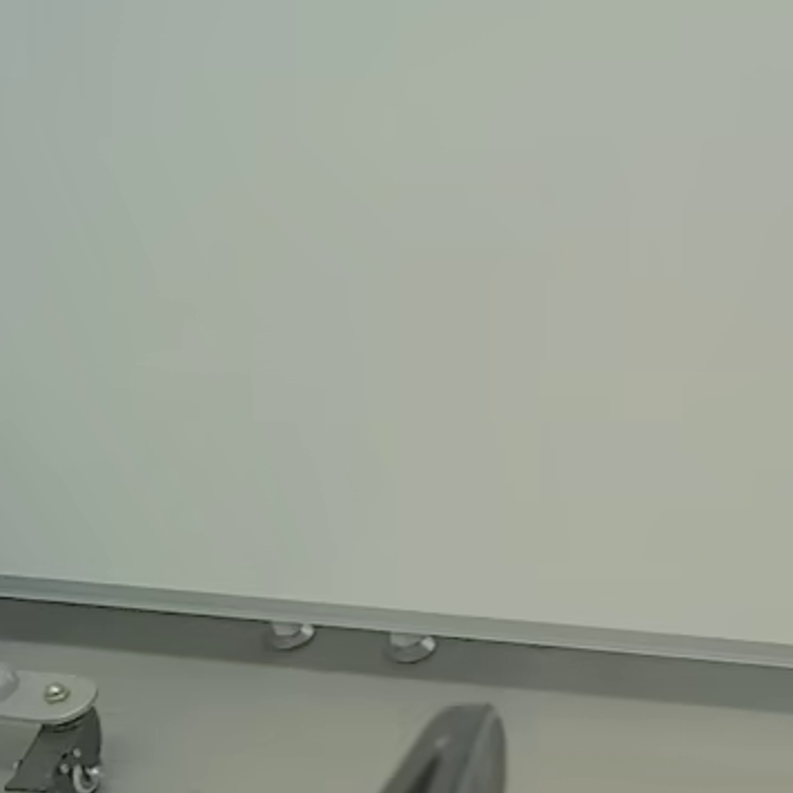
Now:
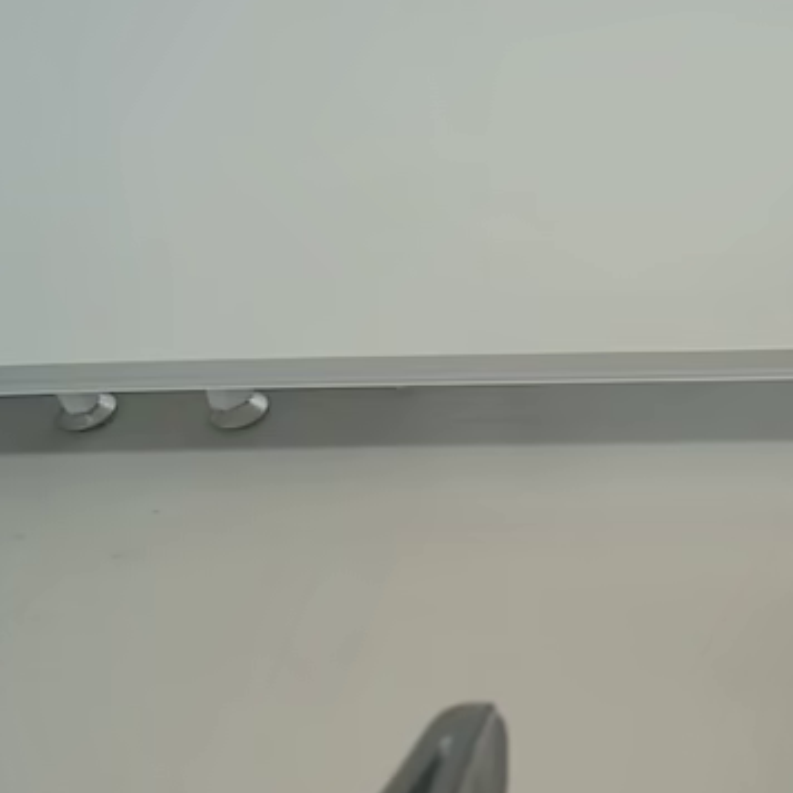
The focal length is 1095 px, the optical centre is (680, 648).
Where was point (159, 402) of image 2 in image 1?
[349, 635]
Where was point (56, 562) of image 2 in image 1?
[253, 752]
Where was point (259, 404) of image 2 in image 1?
[428, 646]
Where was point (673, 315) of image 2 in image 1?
[773, 616]
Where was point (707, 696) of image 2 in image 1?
out of view
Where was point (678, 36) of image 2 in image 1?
out of view
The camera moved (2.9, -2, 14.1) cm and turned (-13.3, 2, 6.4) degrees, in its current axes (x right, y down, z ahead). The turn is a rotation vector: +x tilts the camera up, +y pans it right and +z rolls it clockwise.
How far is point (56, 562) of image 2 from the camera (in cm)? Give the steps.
In image 1: (253, 752)
Lens distortion: small
Corrected for the turn = (253, 752) rotated by (13.3, -2, -6.4) degrees = (209, 547)
Disparity in x = 209 − 56 = 153 px
Pixels from centre = 209 − 680 = -471 px
Depth = (focal length × move right − pixels from centre × move ahead) ÷ disparity = (1095 × 2.9 − (-471) × 14.1) ÷ 153 = (3175.5 − (-6641.1)) ÷ 153 = 9816.6 ÷ 153 = 64.2 cm
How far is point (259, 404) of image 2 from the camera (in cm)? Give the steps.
In image 1: (428, 646)
Lens distortion: small
Corrected for the turn = (428, 646) rotated by (13.3, -2, -6.4) degrees = (367, 418)
Disparity in x = 367 − 259 = 108 px
Pixels from centre = 367 − 680 = -313 px
Depth = (focal length × move right − pixels from centre × move ahead) ÷ disparity = (1095 × 2.9 − (-313) × 14.1) ÷ 108 = (3175.5 − (-4413.3)) ÷ 108 = 7588.8 ÷ 108 = 70.3 cm
